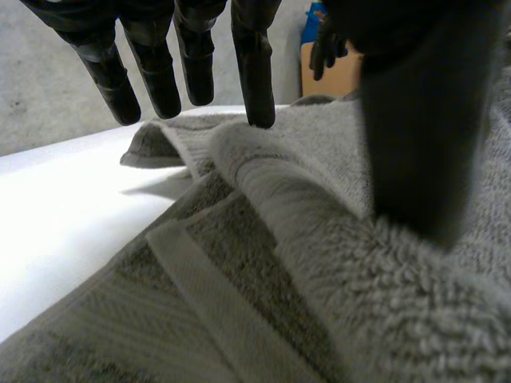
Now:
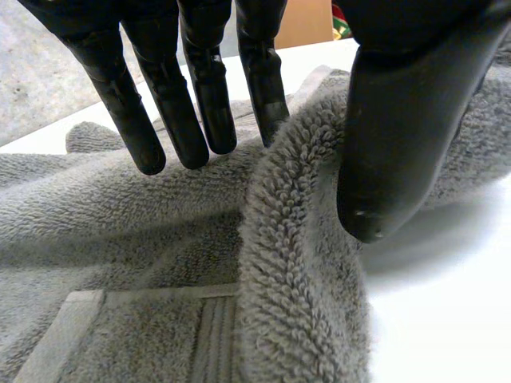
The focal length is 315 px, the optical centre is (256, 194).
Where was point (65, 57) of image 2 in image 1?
[80, 79]
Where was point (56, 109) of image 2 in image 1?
[56, 131]
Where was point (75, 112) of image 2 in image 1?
[78, 136]
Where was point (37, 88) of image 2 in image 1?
[40, 106]
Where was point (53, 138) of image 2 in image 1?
[33, 162]
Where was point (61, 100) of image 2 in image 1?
[65, 122]
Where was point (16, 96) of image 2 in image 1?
[12, 110]
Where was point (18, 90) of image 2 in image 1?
[17, 104]
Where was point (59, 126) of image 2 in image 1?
[51, 149]
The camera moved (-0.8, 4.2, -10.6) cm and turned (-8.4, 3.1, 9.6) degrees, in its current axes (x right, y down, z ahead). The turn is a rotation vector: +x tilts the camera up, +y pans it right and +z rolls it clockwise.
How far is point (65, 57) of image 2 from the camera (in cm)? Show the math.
In image 1: (80, 79)
Lens distortion: small
Without the rotation = (80, 79) rotated by (8.4, -3.1, -9.6) degrees = (22, 55)
Shift in x = 22 - 65 = -43 px
Pixels from centre = 22 - 256 = -234 px
Depth = (focal length * move right - pixels from centre * move ahead) / shift = (315 * (-0.8) - (-234) * (-10.6)) / (-43) = (-252 - 2480.4) / (-43) = -2732.4 / (-43) = 63.5 cm
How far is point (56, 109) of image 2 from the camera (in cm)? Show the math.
In image 1: (56, 131)
Lens distortion: small
Without the rotation = (56, 131) rotated by (8.4, -3.1, -9.6) degrees = (11, 117)
Shift in x = 11 - 56 = -45 px
Pixels from centre = 11 - 256 = -245 px
Depth = (focal length * move right - pixels from centre * move ahead) / shift = (315 * (-0.8) - (-245) * (-10.6)) / (-45) = (-252 - 2597) / (-45) = -2849 / (-45) = 63.3 cm
